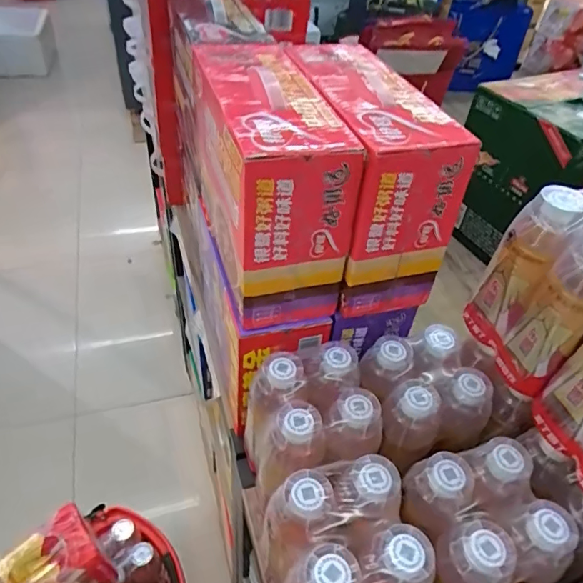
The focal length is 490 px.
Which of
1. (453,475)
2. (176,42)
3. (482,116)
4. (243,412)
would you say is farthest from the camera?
(482,116)

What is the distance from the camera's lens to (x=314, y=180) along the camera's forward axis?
1.396ft

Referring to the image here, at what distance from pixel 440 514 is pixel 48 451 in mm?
1742

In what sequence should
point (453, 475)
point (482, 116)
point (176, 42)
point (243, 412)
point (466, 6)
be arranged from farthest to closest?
point (466, 6) > point (482, 116) > point (176, 42) > point (243, 412) > point (453, 475)

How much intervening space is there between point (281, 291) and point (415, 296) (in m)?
0.168

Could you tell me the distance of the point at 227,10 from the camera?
723mm

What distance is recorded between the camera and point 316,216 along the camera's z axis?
17.81 inches

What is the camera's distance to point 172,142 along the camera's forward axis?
1049 mm

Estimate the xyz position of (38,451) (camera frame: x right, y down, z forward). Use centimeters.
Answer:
(-93.0, 59.0, 179.7)

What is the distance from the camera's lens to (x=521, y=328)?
49.8cm

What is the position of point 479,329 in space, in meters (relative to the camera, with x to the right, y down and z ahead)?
(0.220, 0.045, 0.570)

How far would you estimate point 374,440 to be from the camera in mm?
510

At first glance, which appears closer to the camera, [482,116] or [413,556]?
[413,556]

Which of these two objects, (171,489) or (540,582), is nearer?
(540,582)

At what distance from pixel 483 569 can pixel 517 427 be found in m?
0.184

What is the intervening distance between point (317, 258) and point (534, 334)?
8.90 inches

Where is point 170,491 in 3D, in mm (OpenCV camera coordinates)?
(-444, 735, 1791)

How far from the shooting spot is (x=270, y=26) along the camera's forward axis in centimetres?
89.5

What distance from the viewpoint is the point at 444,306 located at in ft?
3.499

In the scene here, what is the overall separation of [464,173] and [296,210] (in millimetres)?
170

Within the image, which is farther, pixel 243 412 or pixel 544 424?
pixel 243 412

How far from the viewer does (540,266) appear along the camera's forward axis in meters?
0.487

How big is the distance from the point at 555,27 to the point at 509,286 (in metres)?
1.960
